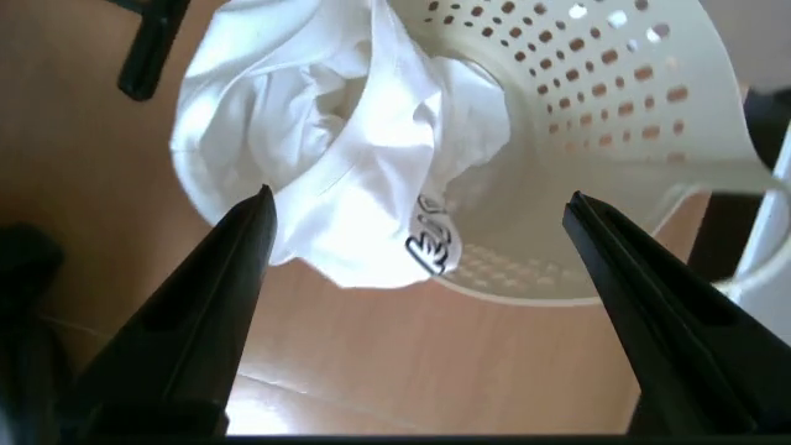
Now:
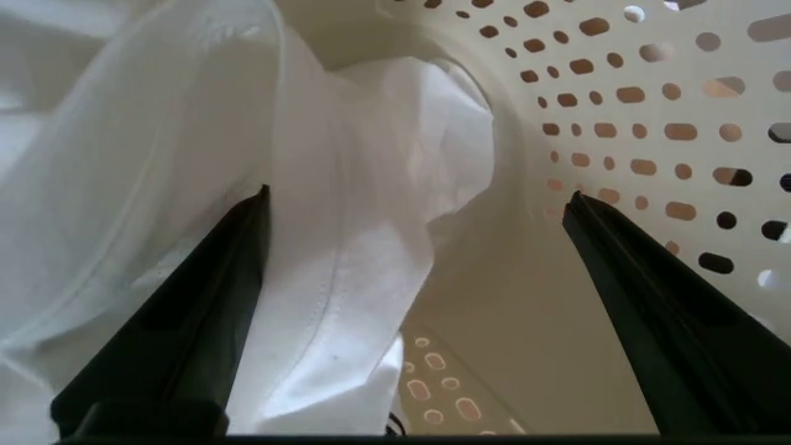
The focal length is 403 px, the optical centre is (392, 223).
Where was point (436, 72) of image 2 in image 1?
[459, 65]
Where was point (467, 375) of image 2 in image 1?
[501, 251]
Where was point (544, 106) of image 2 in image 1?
[536, 78]
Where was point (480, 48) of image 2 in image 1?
[486, 47]
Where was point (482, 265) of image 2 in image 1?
[511, 200]
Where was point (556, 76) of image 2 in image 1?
[537, 52]
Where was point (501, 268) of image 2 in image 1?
[525, 198]
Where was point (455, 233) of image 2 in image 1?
[489, 182]
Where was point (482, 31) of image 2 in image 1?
[484, 35]
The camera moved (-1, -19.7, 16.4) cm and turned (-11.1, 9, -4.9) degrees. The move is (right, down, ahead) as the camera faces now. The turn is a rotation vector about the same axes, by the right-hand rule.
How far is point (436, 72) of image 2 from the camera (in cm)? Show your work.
Same point in image 1: (459, 65)
Lens distortion: small
Without the rotation = (459, 65) rotated by (11.1, -9, 4.9) degrees = (416, -26)
Disparity in y = -26 - 72 = -98 px
Pixels from centre = -26 - 223 = -249 px
Depth = (focal length × move down - pixels from centre × move ahead) / disparity = (403 × (-19.7) - (-249) × 16.4) / (-98) = (-7939.1 - (-4083.6)) / (-98) = -3855.5 / (-98) = 39.3 cm
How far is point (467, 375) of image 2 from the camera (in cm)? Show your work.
Same point in image 1: (501, 251)
Lens distortion: small
Without the rotation = (501, 251) rotated by (11.1, -9, 4.9) degrees = (436, 179)
Disparity in y = 179 - 375 = -196 px
Pixels from centre = 179 - 223 = -44 px
Depth = (focal length × move down - pixels from centre × move ahead) / disparity = (403 × (-19.7) - (-44) × 16.4) / (-196) = (-7939.1 - (-721.6)) / (-196) = -7217.5 / (-196) = 36.8 cm
